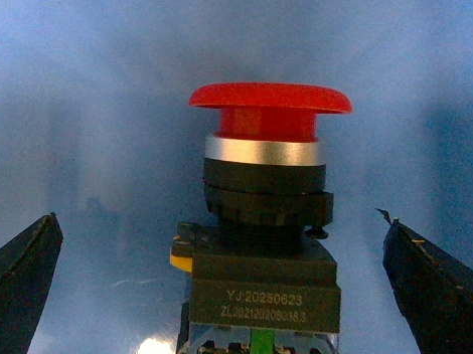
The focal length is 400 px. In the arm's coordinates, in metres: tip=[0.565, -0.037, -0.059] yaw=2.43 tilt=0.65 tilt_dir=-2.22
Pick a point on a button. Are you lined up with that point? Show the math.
Button: at (267, 229)
Spot straight below the gripper: (215, 219)
Gap right in the picture ≈ 0.011 m
Gap up in the picture ≈ -0.001 m
Picture right, in the arm's axes = (cos(yaw), sin(yaw)) = (cos(2.43), sin(2.43)) = (-0.757, 0.653)
Picture up, in the arm's axes = (-sin(yaw), cos(yaw)) = (-0.653, -0.757)
Move = gap right × picture right + gap up × picture up = 0.011 × (-0.757, 0.653) + (-0.001) × (-0.653, -0.757) = (-0.008, 0.008) m
Goal = tip + move = (0.565, -0.037) + (-0.008, 0.008) = (0.557, -0.029) m
Distance to move = √((-0.008)² + 0.008²) = 0.011 m
Lined up (within 0.02 m)? 0.011 < 0.02, so yes
